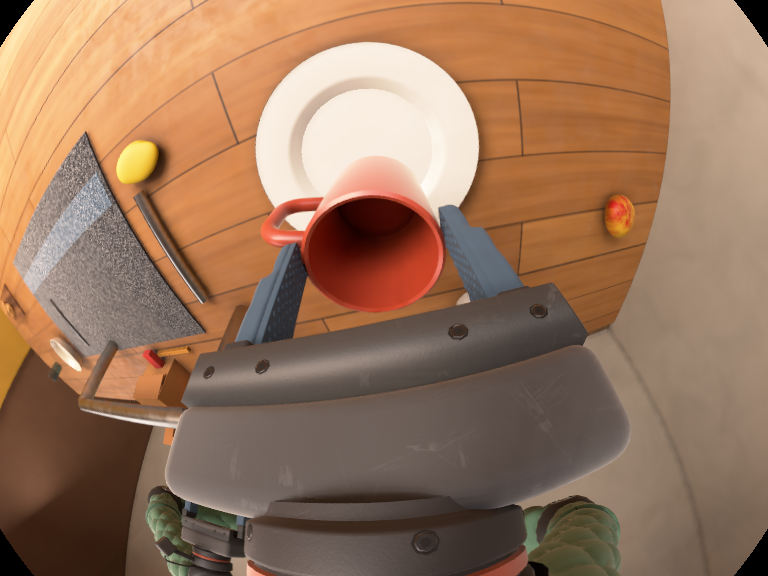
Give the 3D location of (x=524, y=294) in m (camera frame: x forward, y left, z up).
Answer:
(0.063, -0.036, -0.002)

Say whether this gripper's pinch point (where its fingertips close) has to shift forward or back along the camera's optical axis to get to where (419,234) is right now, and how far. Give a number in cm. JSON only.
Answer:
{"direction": "forward", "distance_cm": 4.8}

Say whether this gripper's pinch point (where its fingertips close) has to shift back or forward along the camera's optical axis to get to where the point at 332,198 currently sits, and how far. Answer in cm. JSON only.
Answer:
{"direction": "back", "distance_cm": 2.1}

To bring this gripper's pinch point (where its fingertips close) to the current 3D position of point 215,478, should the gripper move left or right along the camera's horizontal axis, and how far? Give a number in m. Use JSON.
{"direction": "left", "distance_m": 0.029}

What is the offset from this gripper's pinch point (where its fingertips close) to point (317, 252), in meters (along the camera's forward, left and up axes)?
(0.015, 0.033, -0.006)

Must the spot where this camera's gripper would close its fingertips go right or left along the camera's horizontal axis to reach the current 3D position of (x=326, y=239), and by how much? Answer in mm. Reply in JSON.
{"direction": "left", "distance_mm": 32}

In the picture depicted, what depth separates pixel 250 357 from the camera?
69 mm

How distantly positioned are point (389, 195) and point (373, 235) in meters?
0.12

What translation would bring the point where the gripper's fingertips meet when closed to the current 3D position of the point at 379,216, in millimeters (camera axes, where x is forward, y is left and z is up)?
(76, -4, 33)

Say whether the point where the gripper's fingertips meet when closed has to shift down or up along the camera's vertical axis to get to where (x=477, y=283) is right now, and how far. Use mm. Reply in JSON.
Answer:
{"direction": "down", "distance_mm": 26}

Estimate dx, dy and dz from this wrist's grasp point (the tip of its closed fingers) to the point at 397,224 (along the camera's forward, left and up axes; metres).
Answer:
(0.081, -0.020, 0.027)

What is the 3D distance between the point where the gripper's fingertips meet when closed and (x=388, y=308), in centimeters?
4.6

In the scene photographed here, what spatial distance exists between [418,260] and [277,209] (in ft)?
0.34

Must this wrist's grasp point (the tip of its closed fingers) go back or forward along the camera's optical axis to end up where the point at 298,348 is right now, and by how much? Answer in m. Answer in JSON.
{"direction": "back", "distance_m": 0.082}

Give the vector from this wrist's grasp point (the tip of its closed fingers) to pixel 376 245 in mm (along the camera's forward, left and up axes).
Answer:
(77, -2, 8)

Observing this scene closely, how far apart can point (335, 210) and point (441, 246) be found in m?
0.11

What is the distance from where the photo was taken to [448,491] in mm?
35

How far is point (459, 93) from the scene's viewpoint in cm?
25.4

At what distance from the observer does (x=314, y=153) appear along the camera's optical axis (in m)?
0.30

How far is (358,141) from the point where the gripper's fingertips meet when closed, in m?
0.21
